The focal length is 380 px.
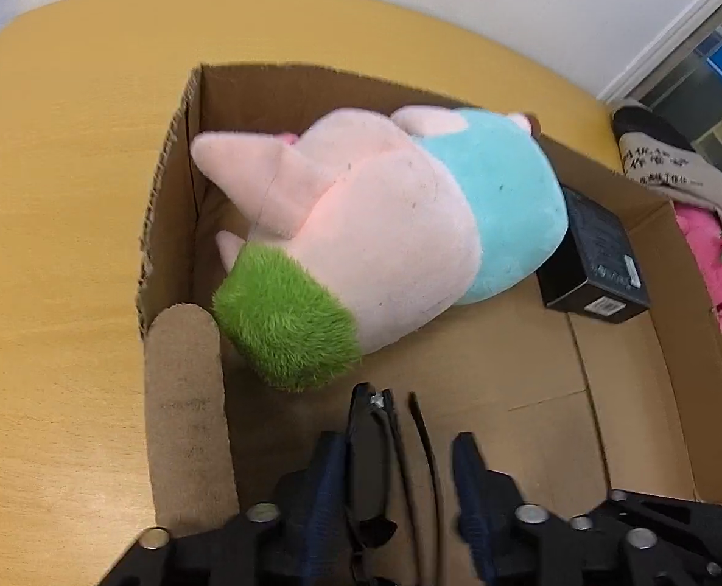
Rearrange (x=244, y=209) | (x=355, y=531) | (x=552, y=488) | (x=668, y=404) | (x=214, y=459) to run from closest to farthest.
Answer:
(x=214, y=459) < (x=244, y=209) < (x=355, y=531) < (x=552, y=488) < (x=668, y=404)

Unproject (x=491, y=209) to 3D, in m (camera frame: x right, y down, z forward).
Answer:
(0.052, -0.036, 0.144)

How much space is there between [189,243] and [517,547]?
17.8 centimetres

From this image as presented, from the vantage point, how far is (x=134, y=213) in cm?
19.5

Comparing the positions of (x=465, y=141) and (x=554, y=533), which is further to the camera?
(x=465, y=141)

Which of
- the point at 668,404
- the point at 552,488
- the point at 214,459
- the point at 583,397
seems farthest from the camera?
the point at 668,404

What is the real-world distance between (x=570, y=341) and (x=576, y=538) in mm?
226

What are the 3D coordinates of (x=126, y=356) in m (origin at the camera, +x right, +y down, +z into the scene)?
(-0.117, 0.027, 0.158)

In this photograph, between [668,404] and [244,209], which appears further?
[668,404]

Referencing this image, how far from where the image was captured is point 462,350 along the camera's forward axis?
21.1 centimetres

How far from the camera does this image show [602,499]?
0.194m

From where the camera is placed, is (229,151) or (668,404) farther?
(668,404)

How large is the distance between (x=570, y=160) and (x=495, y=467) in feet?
0.763

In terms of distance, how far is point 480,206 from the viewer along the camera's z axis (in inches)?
5.61

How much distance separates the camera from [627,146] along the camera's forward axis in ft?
1.780

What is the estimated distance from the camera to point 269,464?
0.491 ft

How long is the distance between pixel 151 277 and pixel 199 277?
0.081m

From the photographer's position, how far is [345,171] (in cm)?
12.4

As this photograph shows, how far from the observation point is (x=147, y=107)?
0.784 feet

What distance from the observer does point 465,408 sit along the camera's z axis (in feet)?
0.634

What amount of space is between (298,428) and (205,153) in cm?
12.2

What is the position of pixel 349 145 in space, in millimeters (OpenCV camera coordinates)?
(-5, -53, 128)

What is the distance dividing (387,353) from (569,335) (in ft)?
0.515
